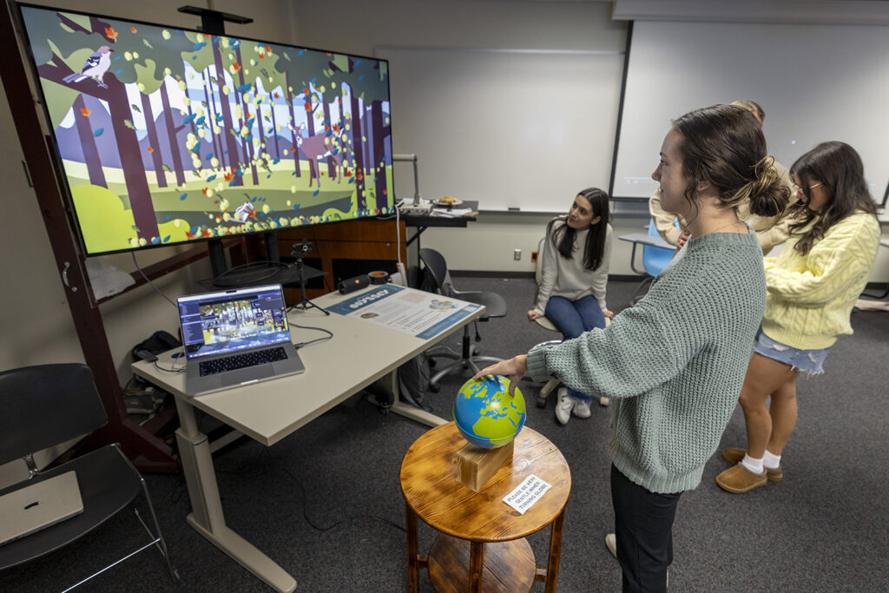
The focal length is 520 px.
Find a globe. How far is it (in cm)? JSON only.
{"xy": [489, 411], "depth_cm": 127.8}
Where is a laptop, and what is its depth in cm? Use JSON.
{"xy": [235, 339], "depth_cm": 162.9}
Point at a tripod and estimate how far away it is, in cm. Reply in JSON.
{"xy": [299, 266], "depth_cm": 198.4}
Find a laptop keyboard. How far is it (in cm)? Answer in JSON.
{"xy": [241, 361], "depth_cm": 158.3}
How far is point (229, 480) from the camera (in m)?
2.00
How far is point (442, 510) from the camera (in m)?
1.26
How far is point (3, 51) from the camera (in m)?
1.44
